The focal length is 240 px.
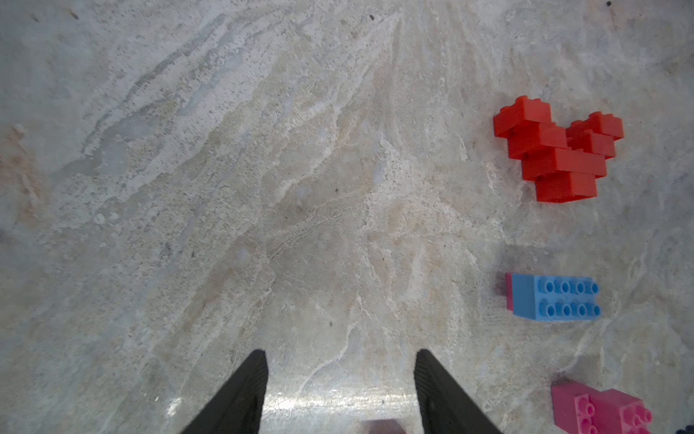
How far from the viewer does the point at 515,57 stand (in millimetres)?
257

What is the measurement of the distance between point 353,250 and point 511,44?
270mm

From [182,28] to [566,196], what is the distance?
0.34 m

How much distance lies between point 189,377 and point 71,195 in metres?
0.13

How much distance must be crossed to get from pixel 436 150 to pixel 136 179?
0.752 ft

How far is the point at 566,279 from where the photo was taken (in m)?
0.19

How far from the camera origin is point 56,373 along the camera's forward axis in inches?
5.37

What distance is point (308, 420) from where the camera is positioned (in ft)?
0.55

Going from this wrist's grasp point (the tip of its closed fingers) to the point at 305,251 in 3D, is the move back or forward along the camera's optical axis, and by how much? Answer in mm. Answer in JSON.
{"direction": "forward", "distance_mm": 84}

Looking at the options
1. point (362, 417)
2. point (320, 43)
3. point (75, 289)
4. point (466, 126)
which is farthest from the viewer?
point (466, 126)

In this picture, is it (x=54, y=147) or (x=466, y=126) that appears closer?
(x=54, y=147)

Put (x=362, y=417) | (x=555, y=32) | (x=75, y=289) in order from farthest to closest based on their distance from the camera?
1. (x=555, y=32)
2. (x=362, y=417)
3. (x=75, y=289)

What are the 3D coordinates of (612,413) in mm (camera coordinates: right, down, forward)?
(219, 145, 195)

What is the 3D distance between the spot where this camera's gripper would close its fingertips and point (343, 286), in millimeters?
88

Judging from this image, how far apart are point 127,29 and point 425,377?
0.850 ft

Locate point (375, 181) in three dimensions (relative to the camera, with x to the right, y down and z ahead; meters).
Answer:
(0.027, -0.030, 0.199)

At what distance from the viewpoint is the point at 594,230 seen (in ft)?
0.85

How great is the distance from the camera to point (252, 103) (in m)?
0.18

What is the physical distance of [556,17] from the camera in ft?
0.92

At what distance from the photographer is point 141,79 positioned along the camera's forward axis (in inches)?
6.45

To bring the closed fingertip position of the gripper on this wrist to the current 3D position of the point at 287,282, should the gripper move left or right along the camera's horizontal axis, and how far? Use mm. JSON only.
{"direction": "left", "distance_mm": 39}

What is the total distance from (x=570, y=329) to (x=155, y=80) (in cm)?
40.5

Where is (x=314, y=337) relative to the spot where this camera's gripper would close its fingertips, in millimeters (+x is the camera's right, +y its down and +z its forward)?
(-20, 27, 79)

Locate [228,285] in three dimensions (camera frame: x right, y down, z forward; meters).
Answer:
(-0.076, 0.040, 0.164)

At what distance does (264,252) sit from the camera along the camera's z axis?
0.17 meters

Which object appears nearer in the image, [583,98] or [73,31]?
[73,31]

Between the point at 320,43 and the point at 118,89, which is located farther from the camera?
the point at 320,43
